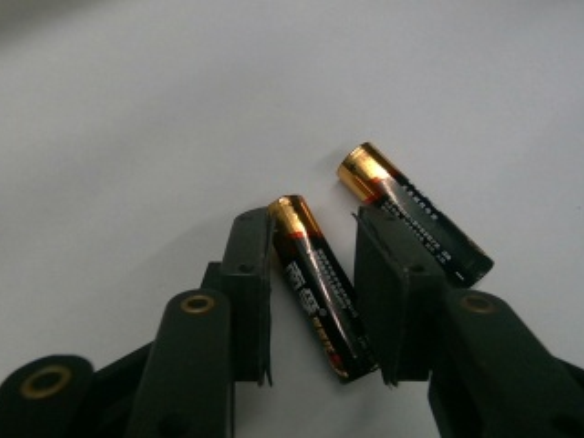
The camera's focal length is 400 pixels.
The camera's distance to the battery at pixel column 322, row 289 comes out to 9.6 centimetres.
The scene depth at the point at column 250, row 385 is 10.0 centimetres.
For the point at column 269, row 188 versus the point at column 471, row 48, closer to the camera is the point at column 269, row 188.
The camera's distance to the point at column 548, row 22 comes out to 16.6 centimetres.
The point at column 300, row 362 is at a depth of 10.3 centimetres.
